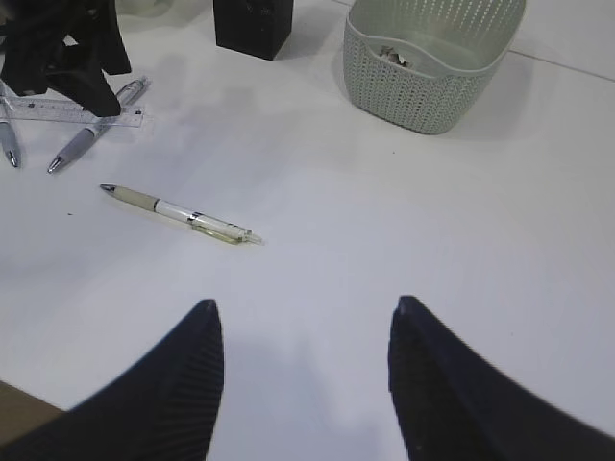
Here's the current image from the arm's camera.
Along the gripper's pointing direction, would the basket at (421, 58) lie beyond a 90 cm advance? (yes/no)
no
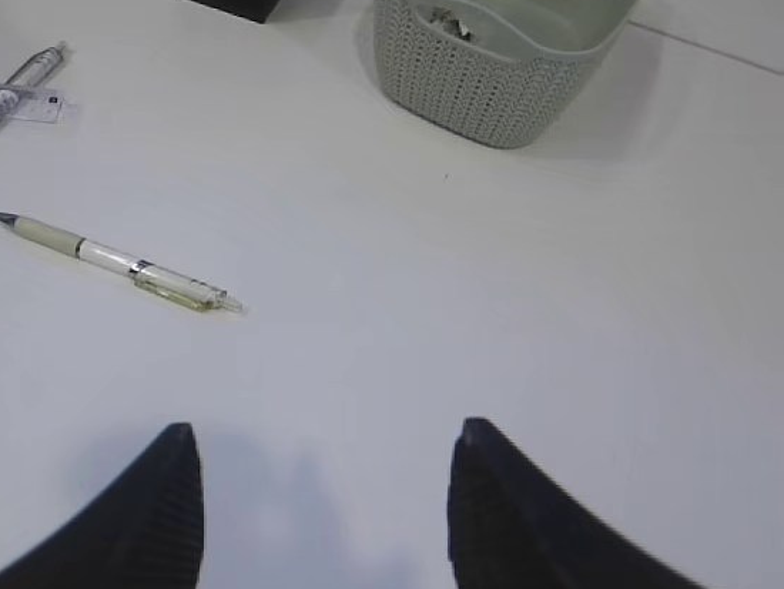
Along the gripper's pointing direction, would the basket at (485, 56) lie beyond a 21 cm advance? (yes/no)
yes
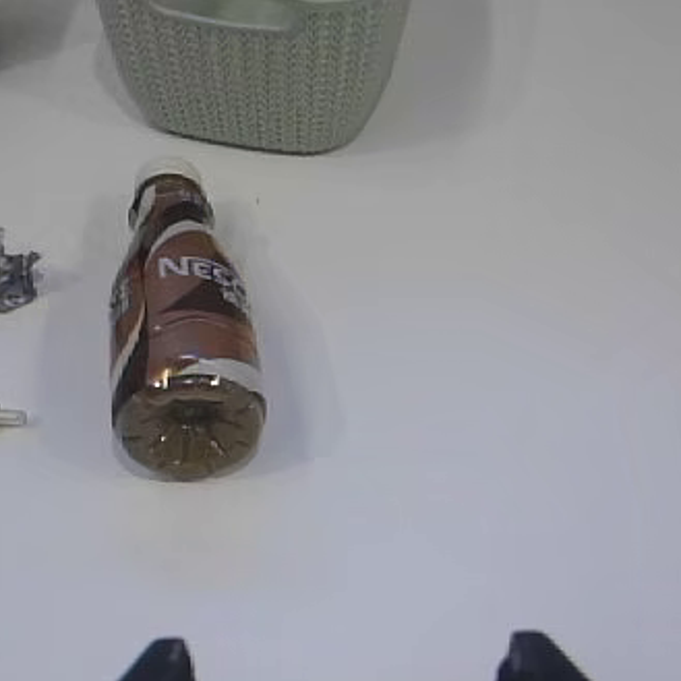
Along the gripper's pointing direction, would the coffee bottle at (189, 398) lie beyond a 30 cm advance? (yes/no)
no
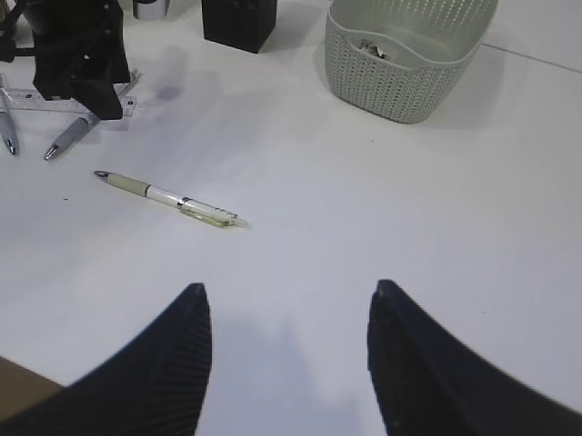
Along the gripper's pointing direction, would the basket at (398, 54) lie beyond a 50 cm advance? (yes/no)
no
